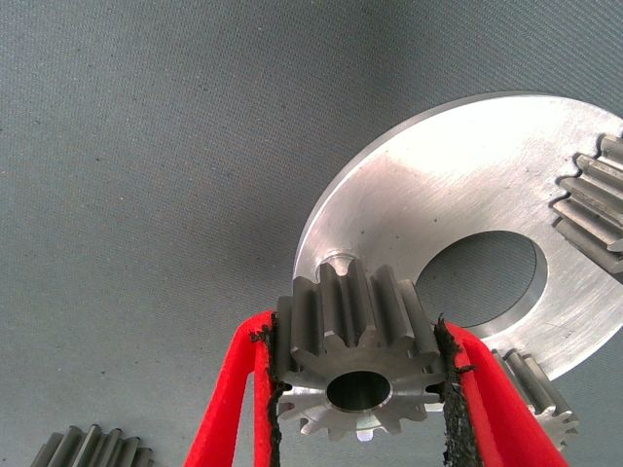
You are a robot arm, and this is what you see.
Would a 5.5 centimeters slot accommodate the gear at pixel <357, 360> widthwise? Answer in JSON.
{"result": true}
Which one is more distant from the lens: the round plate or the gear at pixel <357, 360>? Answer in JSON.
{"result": "round plate"}
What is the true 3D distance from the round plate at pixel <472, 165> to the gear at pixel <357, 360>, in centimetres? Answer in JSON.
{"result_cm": 7.1}
